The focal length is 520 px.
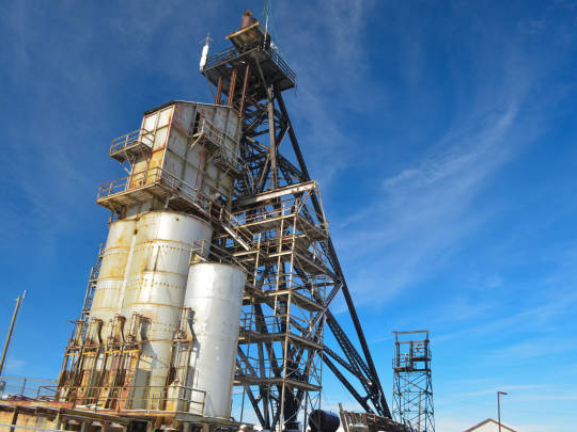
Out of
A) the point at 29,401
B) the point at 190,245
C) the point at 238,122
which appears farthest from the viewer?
the point at 238,122

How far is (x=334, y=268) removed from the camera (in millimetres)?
37932

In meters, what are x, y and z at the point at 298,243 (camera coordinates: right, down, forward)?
(0.64, 1.75, 32.59)

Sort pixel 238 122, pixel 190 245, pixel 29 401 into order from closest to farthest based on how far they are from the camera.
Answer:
pixel 29 401
pixel 190 245
pixel 238 122

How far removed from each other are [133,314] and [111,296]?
3.04m

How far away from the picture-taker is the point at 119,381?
80.5ft

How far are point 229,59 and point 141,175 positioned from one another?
13895 mm

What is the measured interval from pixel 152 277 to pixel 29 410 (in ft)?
26.3

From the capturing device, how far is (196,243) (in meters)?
28.7

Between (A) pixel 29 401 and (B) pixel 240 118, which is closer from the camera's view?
(A) pixel 29 401

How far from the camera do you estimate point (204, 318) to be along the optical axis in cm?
2521

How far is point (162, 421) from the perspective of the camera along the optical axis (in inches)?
851

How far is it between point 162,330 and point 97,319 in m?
4.51

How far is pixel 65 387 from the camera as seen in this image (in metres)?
26.3

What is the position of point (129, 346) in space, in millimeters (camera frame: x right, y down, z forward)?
(-7669, 6301, 25196)

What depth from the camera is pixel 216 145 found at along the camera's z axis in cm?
3408

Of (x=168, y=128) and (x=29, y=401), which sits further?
(x=168, y=128)

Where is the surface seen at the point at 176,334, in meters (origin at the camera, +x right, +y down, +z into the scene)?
(-5.41, 5.75, 25.21)

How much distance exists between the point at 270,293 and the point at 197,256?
5.07m

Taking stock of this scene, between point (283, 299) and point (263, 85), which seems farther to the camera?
point (263, 85)

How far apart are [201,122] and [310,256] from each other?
11.3m

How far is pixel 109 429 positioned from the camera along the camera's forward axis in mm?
20210

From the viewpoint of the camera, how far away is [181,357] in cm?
2456
